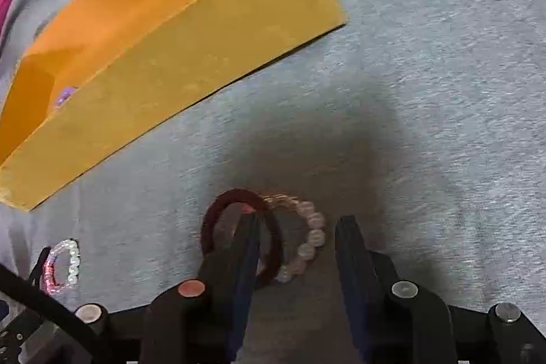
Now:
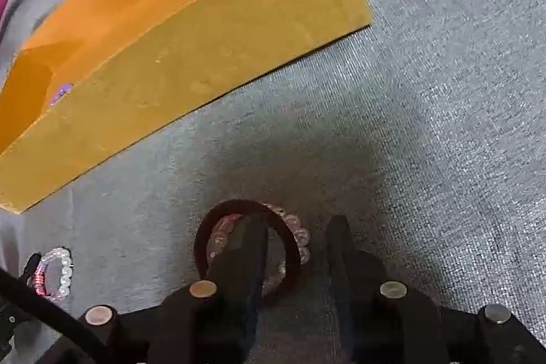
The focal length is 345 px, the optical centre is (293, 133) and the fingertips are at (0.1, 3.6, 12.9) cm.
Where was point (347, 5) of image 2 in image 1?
[322, 8]
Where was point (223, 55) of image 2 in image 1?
[212, 56]
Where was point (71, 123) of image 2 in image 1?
[74, 125]
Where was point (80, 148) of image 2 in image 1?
[83, 147]
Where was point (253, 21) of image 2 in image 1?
[237, 25]
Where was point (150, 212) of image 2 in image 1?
[150, 204]
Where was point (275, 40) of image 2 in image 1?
[258, 41]
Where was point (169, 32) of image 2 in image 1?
[163, 36]
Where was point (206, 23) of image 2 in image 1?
[196, 26]
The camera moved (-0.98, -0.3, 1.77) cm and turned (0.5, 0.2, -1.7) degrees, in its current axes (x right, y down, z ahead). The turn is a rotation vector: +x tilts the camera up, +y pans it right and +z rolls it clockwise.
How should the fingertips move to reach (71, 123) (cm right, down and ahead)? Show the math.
In image 1: (74, 125)
Lens distortion: too large to triangulate
Depth ≈ 17.9 cm
Right of the camera ≈ -13.5 cm
Down from the camera ≈ -0.6 cm
From the fingertips = (right, down, depth) − fingertips = (-13.5, -0.6, 17.9) − (0.1, 3.6, 12.9) = (-13.6, -4.2, 5.0) cm
Would closing now pinch that exact spot? no
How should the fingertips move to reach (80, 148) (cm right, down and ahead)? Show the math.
In image 1: (83, 147)
Lens distortion: too large to triangulate
Depth ≈ 19.9 cm
Right of the camera ≈ -14.2 cm
Down from the camera ≈ 1.0 cm
From the fingertips = (right, down, depth) − fingertips = (-14.2, 1.0, 19.9) − (0.1, 3.6, 12.9) = (-14.3, -2.6, 7.0) cm
Would closing now pinch that exact spot? no
